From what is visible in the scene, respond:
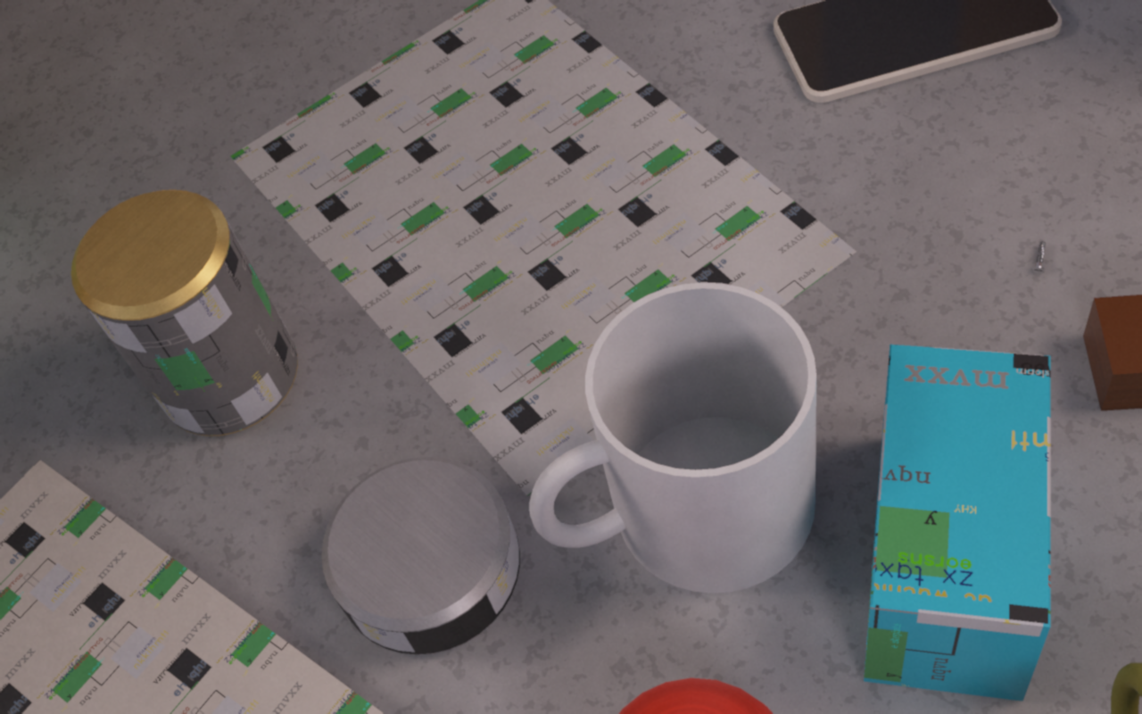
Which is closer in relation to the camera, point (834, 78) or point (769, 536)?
point (769, 536)

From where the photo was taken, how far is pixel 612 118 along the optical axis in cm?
77.3

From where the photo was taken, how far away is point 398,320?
2.348ft

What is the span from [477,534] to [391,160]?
0.268 meters

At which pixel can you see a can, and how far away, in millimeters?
(421, 555), 599 millimeters

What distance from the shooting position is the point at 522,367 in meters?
0.688

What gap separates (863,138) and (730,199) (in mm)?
81

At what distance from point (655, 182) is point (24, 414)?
0.354m

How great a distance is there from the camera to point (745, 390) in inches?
24.62

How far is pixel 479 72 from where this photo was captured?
2.653 ft

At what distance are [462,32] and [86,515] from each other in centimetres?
36.2

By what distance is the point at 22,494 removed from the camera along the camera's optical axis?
668 mm

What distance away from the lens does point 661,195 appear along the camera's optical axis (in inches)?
29.01

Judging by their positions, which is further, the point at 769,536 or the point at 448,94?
the point at 448,94

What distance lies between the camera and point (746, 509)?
0.546m

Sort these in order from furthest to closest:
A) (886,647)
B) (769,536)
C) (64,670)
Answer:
(64,670) → (769,536) → (886,647)

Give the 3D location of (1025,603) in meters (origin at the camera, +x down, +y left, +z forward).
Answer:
(0.090, -0.166, 0.502)

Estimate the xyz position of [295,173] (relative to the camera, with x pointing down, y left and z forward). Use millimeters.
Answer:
(-105, 157, 785)
